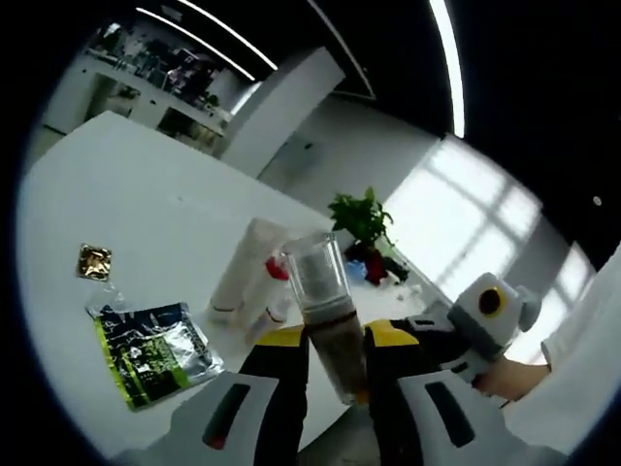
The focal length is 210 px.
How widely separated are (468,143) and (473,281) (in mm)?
1716

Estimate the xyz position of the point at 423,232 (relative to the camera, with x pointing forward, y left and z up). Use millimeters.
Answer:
(2171, -1055, 80)

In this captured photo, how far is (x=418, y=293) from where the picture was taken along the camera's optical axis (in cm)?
162.4

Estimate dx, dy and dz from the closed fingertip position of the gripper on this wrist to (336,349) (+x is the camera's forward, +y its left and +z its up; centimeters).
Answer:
(-2.2, -0.6, -1.1)

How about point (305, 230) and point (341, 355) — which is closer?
point (341, 355)

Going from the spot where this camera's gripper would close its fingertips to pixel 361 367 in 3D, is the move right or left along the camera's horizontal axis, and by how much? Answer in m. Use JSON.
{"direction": "right", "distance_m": 0.022}

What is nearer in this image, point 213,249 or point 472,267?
point 213,249

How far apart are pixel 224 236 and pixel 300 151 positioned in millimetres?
3067

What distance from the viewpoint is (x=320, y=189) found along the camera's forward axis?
113.39 inches

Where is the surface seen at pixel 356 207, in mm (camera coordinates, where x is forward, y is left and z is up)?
(1101, -141, 175)

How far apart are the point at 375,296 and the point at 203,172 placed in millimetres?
936

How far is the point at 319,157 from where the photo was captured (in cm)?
298.2

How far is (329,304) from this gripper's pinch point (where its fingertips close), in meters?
0.031

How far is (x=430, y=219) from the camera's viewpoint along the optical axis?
7.067 ft

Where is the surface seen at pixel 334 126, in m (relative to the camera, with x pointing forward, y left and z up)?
(2.991, -0.059, 1.834)

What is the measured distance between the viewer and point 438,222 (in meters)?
2.108

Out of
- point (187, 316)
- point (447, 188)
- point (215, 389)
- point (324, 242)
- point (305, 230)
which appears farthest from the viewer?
point (447, 188)

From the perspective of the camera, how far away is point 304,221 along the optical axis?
1161 mm

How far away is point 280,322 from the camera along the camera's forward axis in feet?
0.867

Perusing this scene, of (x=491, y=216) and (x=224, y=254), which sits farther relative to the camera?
(x=491, y=216)

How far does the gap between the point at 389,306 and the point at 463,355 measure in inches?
33.30

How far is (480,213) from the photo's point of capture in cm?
186.5

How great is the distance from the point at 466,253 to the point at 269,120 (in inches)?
114.90

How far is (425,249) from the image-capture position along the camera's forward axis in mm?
2138

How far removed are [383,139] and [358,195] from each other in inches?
36.32

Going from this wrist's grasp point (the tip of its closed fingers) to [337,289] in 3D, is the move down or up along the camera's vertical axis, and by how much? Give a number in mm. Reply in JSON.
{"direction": "up", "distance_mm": 25}

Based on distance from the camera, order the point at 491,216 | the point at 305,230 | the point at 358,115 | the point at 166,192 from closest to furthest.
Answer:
the point at 166,192, the point at 305,230, the point at 491,216, the point at 358,115
